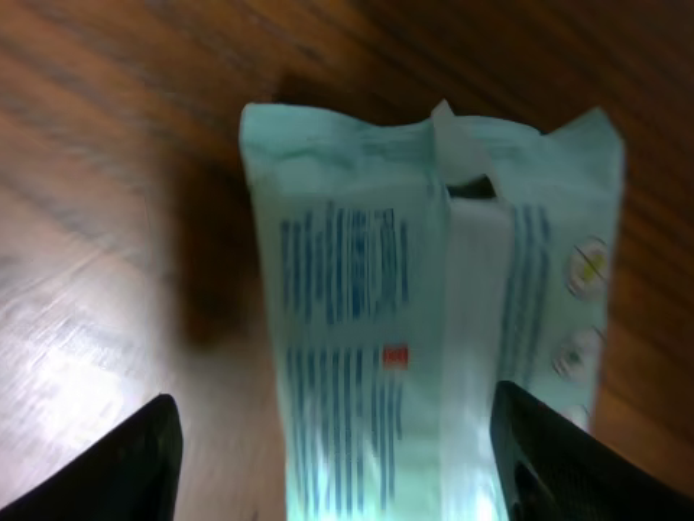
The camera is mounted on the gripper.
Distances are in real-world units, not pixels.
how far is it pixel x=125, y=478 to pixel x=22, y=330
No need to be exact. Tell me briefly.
Roughly 0.05m.
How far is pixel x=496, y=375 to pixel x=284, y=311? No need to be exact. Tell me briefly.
About 0.05m, straight-line.
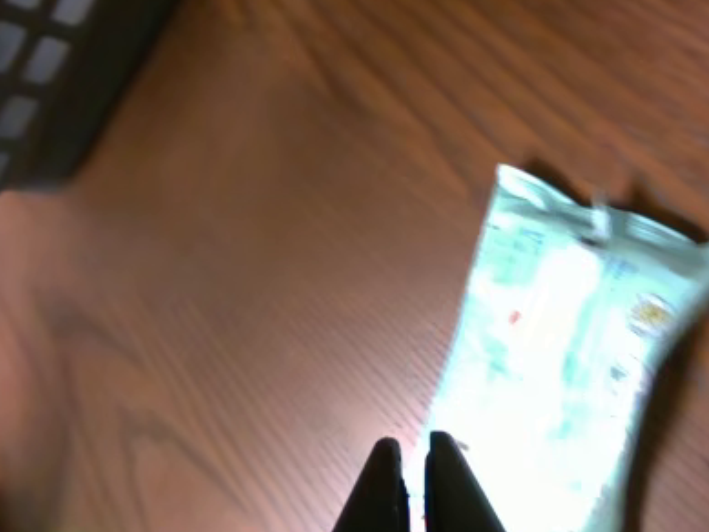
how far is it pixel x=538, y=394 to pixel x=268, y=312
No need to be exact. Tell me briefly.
Roughly 0.14m.
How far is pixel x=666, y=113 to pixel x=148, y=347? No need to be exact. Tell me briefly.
About 0.28m, straight-line.
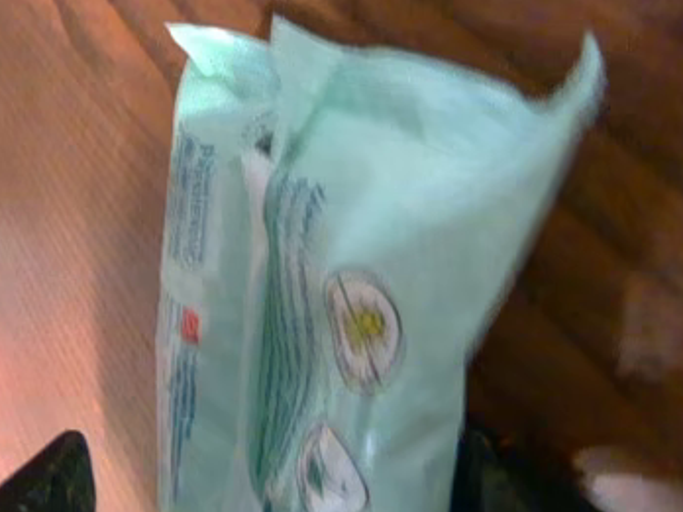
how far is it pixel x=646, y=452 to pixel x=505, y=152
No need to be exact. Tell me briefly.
Roughly 0.04m.
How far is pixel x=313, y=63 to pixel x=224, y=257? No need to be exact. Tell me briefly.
About 0.04m, straight-line.
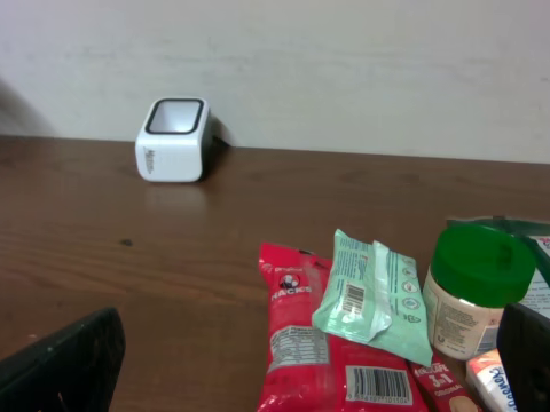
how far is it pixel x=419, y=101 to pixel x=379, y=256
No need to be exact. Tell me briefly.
Roughly 0.33m.
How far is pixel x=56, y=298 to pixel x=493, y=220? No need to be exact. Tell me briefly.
About 0.45m, straight-line.
